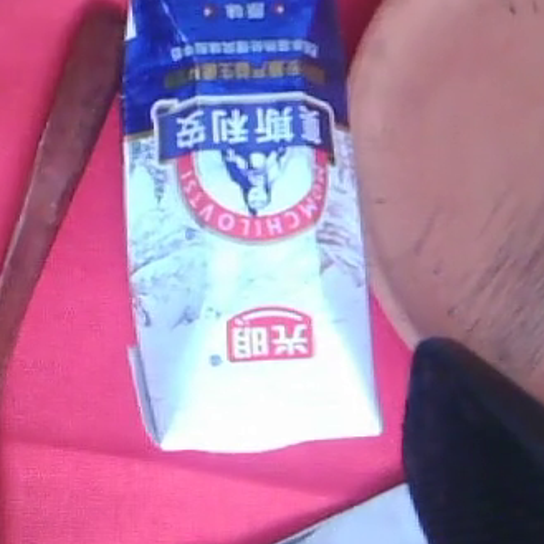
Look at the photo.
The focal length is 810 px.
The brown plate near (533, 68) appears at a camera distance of 22.1 centimeters.
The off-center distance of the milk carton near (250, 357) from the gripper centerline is 1.3 centimeters to the right.
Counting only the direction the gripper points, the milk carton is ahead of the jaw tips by 3.3 centimeters.
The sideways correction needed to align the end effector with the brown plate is 9.5 centimeters to the right.
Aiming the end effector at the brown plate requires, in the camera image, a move up.
